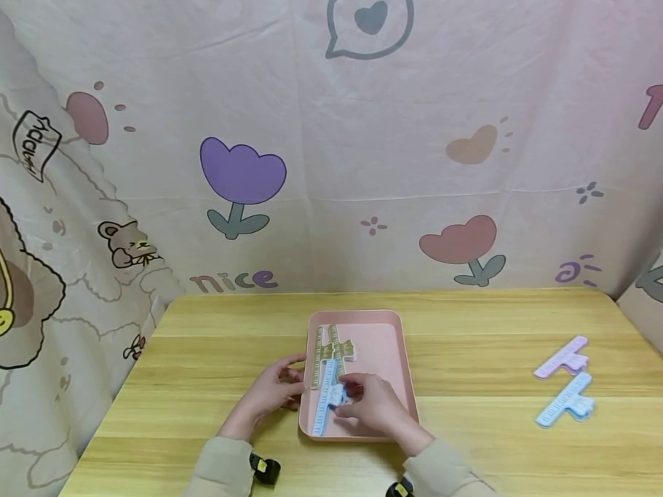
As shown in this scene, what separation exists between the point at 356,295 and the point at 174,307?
16.87 inches

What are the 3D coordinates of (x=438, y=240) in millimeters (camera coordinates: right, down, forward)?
(214, -17, 681)

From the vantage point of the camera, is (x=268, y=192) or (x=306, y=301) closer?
(x=268, y=192)

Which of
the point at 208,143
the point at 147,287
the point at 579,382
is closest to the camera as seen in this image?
the point at 208,143

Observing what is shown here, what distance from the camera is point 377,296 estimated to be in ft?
2.593

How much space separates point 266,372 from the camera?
551mm

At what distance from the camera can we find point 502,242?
69.4 cm

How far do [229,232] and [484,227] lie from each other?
49.9 cm

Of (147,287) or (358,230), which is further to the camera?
(147,287)

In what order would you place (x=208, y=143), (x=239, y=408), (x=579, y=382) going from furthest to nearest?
(x=579, y=382) → (x=208, y=143) → (x=239, y=408)

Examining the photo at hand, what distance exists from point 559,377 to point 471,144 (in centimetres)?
47.1

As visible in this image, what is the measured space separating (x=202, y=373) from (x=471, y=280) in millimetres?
610

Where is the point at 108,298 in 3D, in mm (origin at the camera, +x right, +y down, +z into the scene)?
(-396, 100, 589)

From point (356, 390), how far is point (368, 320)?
16.0 centimetres

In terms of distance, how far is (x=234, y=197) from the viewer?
23.72 inches

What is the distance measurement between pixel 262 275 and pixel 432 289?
1.297 feet

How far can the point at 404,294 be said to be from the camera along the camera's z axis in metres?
0.792

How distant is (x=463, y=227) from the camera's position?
25.90 inches

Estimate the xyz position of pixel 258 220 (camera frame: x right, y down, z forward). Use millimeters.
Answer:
(-140, -59, 642)

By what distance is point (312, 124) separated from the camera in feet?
1.659

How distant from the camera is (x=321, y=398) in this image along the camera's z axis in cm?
57.5

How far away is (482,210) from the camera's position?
631 millimetres

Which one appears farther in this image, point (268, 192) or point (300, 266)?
point (300, 266)
